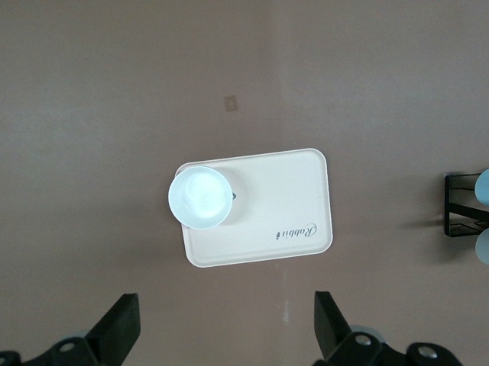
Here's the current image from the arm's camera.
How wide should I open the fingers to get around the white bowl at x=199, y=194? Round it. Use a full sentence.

The white bowl at x=199, y=194 is roughly 0.12 meters across.

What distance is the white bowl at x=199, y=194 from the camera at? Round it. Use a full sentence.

Looking through the camera, the white bowl at x=199, y=194 is about 0.59 meters away.

